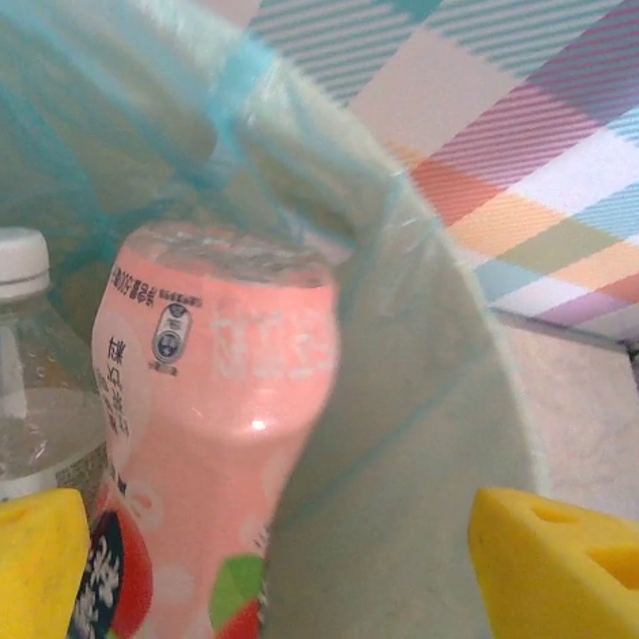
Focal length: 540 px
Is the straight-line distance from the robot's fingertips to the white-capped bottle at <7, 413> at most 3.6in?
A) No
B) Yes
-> A
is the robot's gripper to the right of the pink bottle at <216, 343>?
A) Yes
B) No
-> A
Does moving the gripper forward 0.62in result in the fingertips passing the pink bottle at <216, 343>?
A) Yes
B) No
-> B
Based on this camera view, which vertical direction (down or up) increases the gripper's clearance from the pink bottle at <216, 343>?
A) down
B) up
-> A
